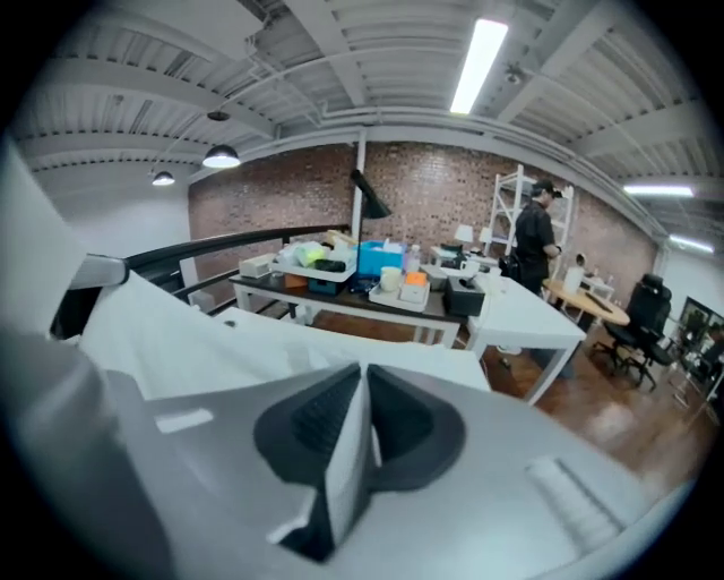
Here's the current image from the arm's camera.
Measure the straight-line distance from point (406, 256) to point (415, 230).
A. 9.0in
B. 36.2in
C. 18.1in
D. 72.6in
D
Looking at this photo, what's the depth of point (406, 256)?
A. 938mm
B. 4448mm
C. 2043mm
A
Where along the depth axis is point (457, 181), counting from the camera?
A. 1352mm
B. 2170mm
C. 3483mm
B
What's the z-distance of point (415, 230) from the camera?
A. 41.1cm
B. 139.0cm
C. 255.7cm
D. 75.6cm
C
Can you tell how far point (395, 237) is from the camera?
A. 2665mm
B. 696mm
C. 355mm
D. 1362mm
A
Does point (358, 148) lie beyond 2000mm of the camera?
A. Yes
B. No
A
